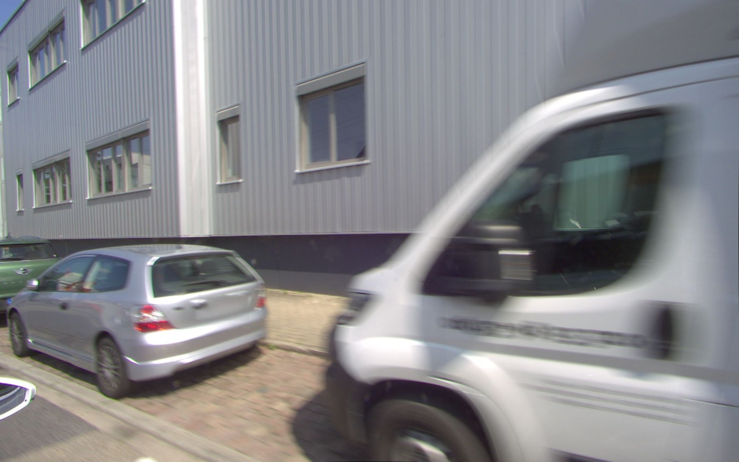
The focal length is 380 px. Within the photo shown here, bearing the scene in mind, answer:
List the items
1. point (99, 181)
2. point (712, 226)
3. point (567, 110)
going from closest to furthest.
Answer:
point (712, 226), point (567, 110), point (99, 181)

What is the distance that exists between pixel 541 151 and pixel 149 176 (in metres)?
13.0

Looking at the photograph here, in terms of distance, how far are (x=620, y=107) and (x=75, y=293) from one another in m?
5.08

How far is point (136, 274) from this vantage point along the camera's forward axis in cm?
371

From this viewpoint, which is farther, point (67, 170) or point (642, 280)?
point (67, 170)

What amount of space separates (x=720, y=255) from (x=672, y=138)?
0.43 meters

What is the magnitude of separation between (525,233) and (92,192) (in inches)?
603

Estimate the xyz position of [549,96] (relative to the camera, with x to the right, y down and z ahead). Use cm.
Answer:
(81, -61, 170)

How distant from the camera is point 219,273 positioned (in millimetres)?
4707

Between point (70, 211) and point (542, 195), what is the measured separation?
17292mm

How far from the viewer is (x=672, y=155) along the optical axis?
1.38 meters

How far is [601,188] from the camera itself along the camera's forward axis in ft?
4.95

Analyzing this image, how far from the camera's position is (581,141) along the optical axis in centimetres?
158

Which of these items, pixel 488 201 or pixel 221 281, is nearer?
pixel 488 201

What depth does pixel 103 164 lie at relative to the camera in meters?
12.5

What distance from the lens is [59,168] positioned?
14823mm

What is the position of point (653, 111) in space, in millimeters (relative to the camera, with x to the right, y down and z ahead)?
(1076, -463, 1435)

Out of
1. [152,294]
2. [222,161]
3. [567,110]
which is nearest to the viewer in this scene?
[567,110]

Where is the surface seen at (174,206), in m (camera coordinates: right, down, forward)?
(-5.02, -0.77, 9.70)

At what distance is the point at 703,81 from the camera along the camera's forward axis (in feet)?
4.45

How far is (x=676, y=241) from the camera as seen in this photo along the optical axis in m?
1.37

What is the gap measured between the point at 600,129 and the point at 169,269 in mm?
5107

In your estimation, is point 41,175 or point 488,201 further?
point 41,175
